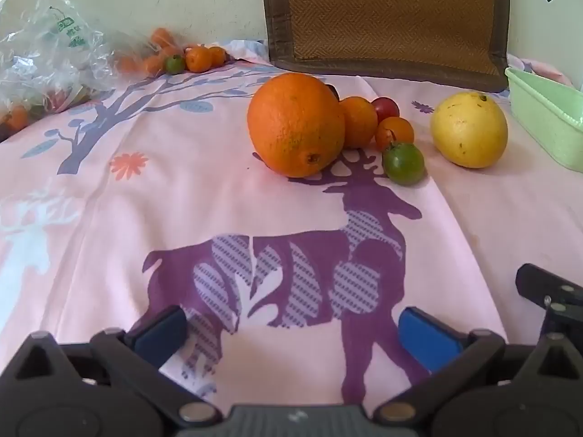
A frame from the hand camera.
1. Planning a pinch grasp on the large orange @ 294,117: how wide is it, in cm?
It's about 5.9 centimeters across.
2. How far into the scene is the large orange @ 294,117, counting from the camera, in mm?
Depth: 184 millimeters.
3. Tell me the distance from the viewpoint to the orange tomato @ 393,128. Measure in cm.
Estimated at 23.5 centimeters.
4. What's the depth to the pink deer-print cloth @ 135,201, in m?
0.207 meters.
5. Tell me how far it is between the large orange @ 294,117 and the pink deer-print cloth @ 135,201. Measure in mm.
117 millimeters or so.
